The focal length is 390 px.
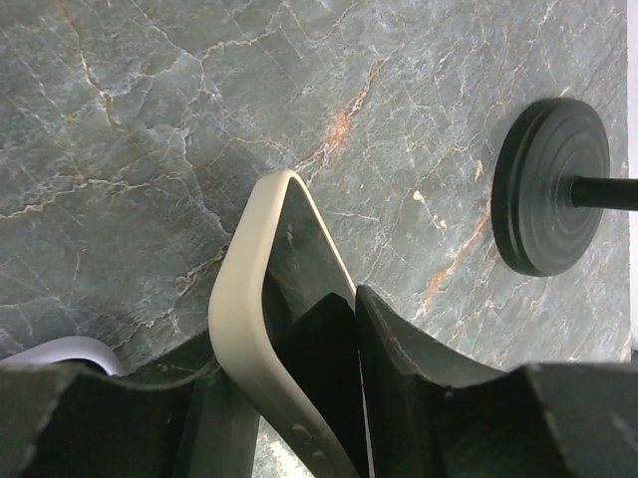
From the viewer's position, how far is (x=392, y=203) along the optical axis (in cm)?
18.2

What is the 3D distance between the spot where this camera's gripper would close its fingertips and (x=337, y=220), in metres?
0.036

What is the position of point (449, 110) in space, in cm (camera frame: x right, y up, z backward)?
(6.5, 6.5, -19.3)

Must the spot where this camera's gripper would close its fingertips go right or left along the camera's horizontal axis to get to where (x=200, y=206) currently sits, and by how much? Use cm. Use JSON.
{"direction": "left", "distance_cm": 3.8}

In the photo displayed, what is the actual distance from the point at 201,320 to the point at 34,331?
5.0 centimetres

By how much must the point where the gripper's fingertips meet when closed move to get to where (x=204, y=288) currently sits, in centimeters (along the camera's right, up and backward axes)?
(-3.8, 0.3, 0.9)

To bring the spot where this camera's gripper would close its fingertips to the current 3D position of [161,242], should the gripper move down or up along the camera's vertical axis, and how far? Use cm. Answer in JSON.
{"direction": "up", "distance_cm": 2.0}

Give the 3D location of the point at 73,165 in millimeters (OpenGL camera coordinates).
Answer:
(-71, 22, -113)

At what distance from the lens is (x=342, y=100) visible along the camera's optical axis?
0.158 meters

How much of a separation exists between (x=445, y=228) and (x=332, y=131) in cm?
8.6

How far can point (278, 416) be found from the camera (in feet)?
0.266

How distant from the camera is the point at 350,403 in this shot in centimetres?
11.0

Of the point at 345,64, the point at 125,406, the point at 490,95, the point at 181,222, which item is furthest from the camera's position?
the point at 490,95

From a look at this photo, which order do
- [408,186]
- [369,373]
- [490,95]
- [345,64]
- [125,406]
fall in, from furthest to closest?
[490,95] → [408,186] → [345,64] → [369,373] → [125,406]

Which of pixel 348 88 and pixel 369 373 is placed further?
pixel 348 88

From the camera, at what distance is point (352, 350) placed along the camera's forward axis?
0.129 meters

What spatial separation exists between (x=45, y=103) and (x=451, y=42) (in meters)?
0.171

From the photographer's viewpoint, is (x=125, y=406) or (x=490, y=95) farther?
(x=490, y=95)

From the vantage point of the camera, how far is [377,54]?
16.4 centimetres

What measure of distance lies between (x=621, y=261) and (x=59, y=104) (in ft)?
1.361

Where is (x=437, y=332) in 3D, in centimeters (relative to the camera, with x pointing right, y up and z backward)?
(6.6, -5.1, -21.5)

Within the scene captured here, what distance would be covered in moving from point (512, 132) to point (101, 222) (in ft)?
0.694

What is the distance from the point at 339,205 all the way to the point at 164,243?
72mm

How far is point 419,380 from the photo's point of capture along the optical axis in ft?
0.203

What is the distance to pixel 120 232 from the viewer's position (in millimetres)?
122

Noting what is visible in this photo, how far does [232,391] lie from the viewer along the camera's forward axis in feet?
0.270

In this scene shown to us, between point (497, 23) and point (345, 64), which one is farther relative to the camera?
point (497, 23)
